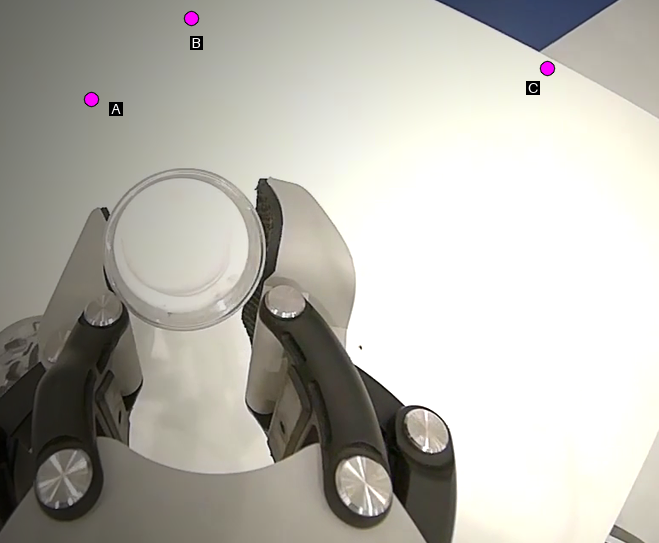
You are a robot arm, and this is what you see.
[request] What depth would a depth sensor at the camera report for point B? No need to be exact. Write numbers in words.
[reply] nineteen centimetres
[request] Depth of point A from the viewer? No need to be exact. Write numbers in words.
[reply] eighteen centimetres
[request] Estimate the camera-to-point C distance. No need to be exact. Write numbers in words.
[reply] twenty-three centimetres
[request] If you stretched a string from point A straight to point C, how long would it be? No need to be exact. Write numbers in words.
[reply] twenty-five centimetres
